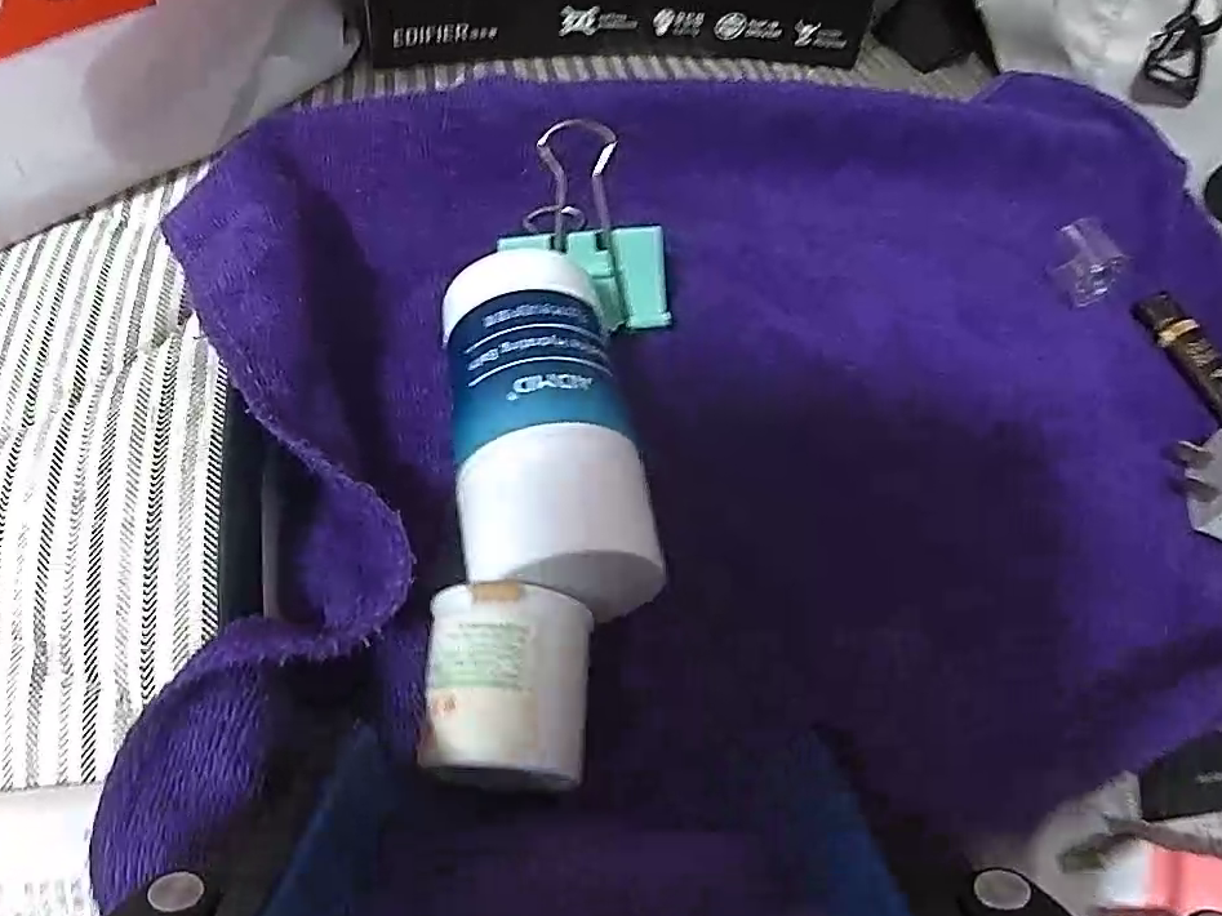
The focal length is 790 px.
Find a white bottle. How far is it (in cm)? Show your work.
Position in the image: (552, 499)
Opposite edges: (456, 452), (629, 423)
Apparent size = √((629 - 456)² + (452 - 423)²) = 175 px
True size ≈ 3.3 cm
Depth = focal length × true size / apparent size = 790 × 3.3 / 175 = 14.9 cm
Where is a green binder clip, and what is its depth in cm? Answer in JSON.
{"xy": [625, 261], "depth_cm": 19.1}
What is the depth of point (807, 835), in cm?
10.3
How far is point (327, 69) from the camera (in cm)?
25.0
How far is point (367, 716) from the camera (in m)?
0.143
